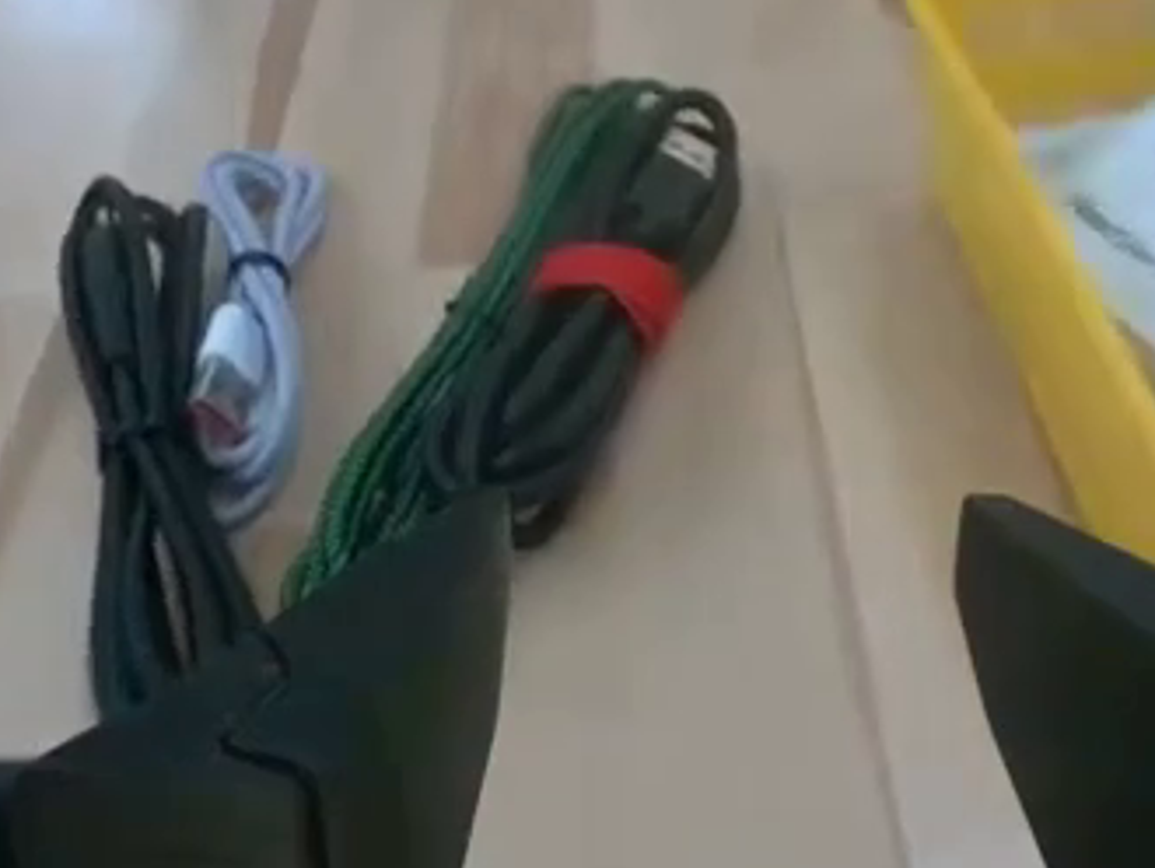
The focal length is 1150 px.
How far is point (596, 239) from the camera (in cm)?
25.0
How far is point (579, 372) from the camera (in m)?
0.226
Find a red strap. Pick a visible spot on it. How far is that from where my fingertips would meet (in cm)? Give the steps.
Where the fingertips would meet: at (741, 539), depth ~ 10.9 cm
Red strap: at (593, 264), depth ~ 24.2 cm
Ahead = object depth - fingertip depth = 24.2 - 10.9 = 13.3 cm
Right of the fingertips ~ -1.8 cm
Down from the fingertips ~ -3.6 cm
Distance = sqrt(ahead**2 + right**2 + down**2) = sqrt(13.3**2 + (-1.8)**2 + (-3.6)**2) = 13.9 cm
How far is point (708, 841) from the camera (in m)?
0.181
